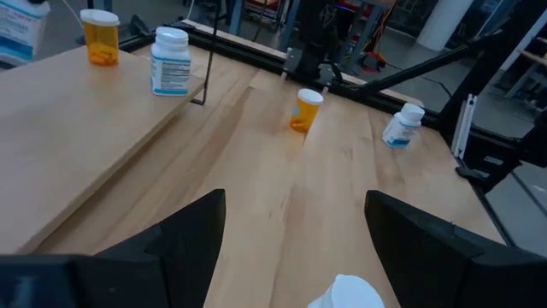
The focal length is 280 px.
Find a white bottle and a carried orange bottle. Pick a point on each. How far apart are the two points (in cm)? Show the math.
White bottle: at (172, 59), depth: about 35.9 cm
Carried orange bottle: at (310, 99), depth: about 47.6 cm
Difference in the image plane: about 19.7 cm
Depth difference = 47.6 - 35.9 = 11.7 cm
Total distance = sqrt(difference in the image plane^2 + depth difference^2) = sqrt(19.7^2 + 11.7^2) = 22.9 cm
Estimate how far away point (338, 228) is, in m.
0.350
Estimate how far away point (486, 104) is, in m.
3.666
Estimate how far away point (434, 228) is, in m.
0.073
